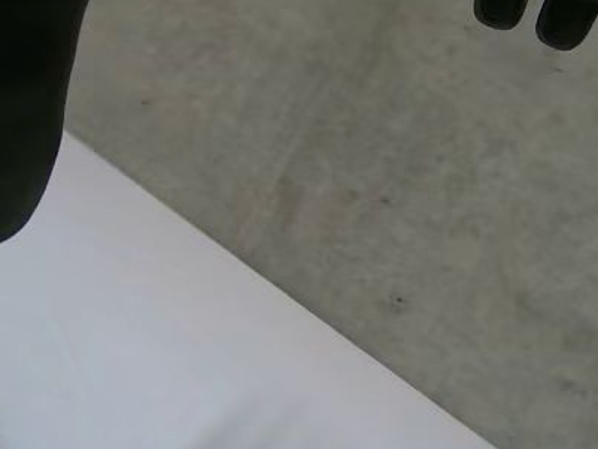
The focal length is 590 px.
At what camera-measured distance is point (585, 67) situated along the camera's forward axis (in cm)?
59.0

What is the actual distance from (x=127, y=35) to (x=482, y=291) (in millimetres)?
564

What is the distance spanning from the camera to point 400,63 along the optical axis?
2.165ft

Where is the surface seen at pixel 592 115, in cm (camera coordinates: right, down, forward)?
(30.9, -11.4, 59.3)

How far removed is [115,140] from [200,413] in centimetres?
43.7

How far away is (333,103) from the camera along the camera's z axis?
696mm

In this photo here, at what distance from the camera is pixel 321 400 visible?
1.969 feet

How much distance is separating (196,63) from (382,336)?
416 mm

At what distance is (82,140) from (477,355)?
59.4 centimetres

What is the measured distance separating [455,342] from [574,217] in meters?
0.195

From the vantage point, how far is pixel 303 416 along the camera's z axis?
571 millimetres

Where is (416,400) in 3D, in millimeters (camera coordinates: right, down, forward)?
(134, 198, 679)

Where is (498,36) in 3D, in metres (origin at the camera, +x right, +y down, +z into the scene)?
(0.218, -0.205, 0.616)

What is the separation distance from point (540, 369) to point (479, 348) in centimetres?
6.8

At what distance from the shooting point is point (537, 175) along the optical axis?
0.622 m

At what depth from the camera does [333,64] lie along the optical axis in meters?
0.689

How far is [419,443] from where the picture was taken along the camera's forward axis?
61.1 cm

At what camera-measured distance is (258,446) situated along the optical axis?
51.7 cm
